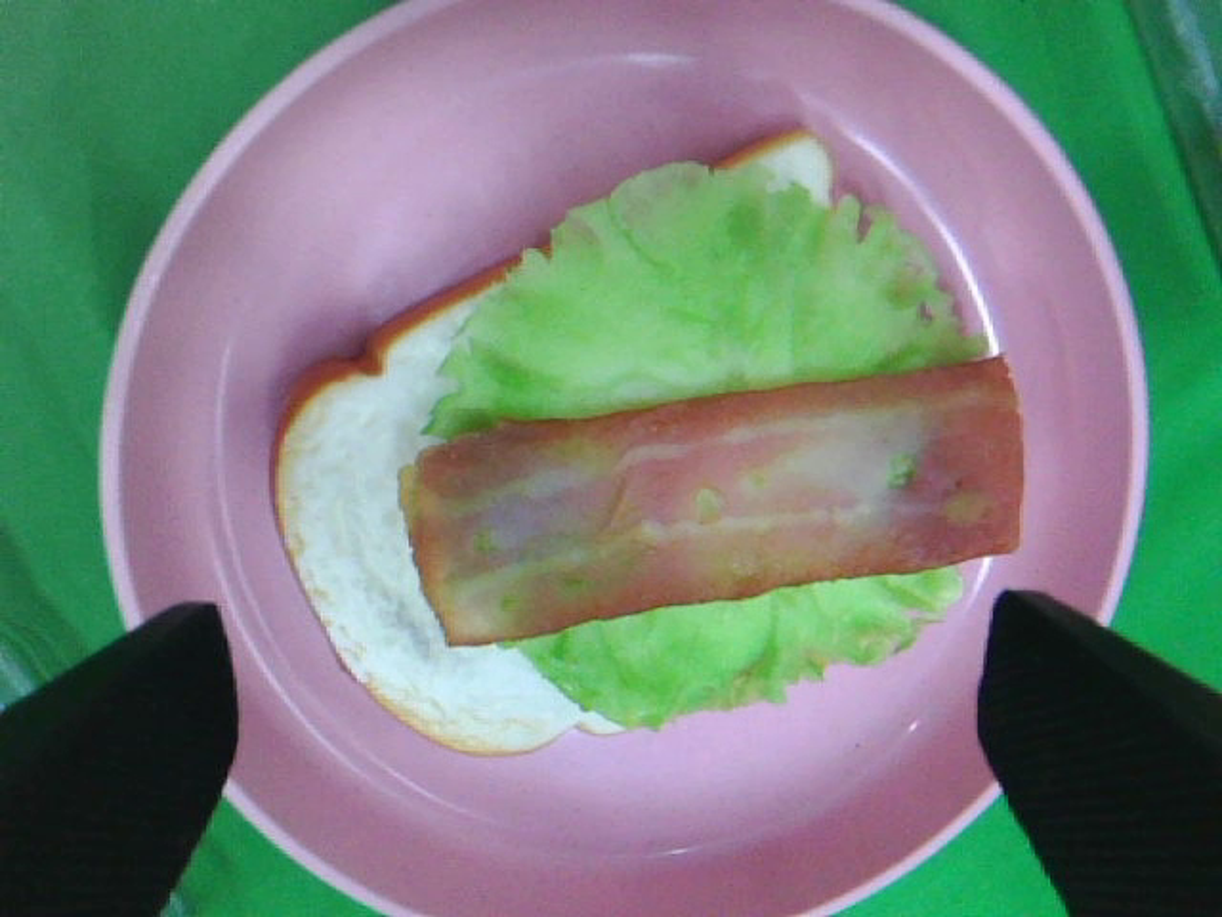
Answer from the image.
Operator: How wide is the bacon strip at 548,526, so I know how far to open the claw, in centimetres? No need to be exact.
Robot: My estimate is 4 centimetres.
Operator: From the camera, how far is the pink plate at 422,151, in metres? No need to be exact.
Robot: Looks like 0.19 metres.
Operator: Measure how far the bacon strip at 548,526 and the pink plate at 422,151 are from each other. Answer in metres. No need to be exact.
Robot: They're about 0.08 metres apart.
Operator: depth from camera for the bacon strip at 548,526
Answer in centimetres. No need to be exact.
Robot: 19 centimetres.
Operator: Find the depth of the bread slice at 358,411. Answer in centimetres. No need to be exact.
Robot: About 19 centimetres from the camera.
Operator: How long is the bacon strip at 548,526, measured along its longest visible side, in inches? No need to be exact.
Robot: It's about 5 inches long.
